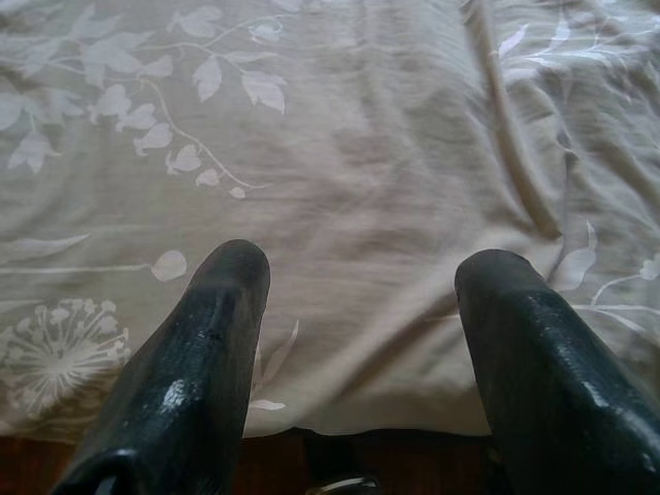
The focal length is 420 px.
(1) please estimate depth for the surface at (191, 261)
A: 14 cm
B: 28 cm
C: 7 cm
Solution: B
(2) What's the range from the camera to the surface at (496, 43)?
A: 34 cm
B: 62 cm
C: 19 cm
Solution: A
(3) Is the surface at (398, 121) more distant from the camera than 59 cm?
A: No
B: Yes
Solution: A
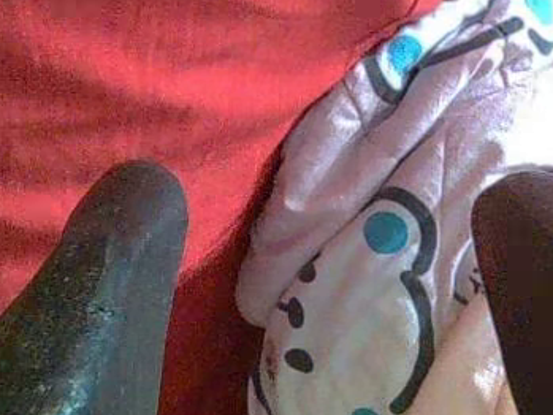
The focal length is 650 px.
(4) please estimate depth for the surface at (338, 404)
A: 73 cm
B: 42 cm
Solution: B
(5) What's the range from the camera to the surface at (387, 64)?
A: 23 cm
B: 14 cm
C: 38 cm
D: 8 cm
Solution: C
(6) Is the surface at (480, 157) more distant from the camera than 83 cm?
A: Yes
B: No
Solution: B
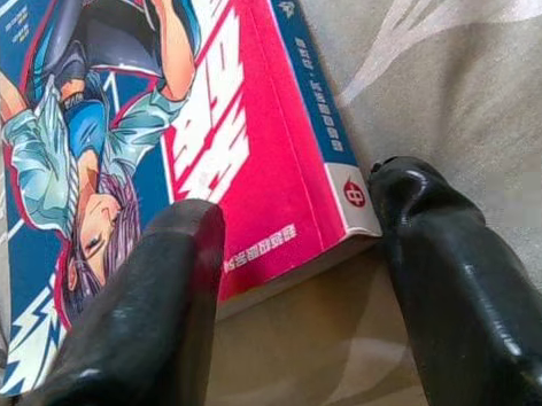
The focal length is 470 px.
(7) please estimate depth for the surface at (208, 290)
A: 9 cm
B: 5 cm
Solution: A
(8) What's the range from the camera to the surface at (2, 239)?
A: 23 cm
B: 33 cm
C: 16 cm
Solution: A
(9) Is the surface at (506, 218) more distant from the camera than 14 cm?
A: No
B: Yes
Solution: A
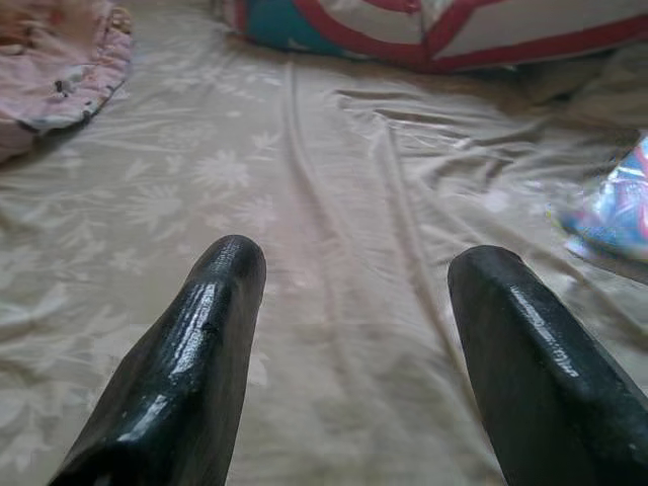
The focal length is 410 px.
(10) please estimate depth for the surface at (62, 302)
A: 26 cm
B: 39 cm
Solution: B
(11) What's the range from the camera to the surface at (378, 31)?
A: 82 cm
B: 375 cm
C: 39 cm
D: 176 cm
Solution: A
(12) Is the surface at (566, 104) more distant from the camera than 200 cm?
A: No
B: Yes
Solution: A
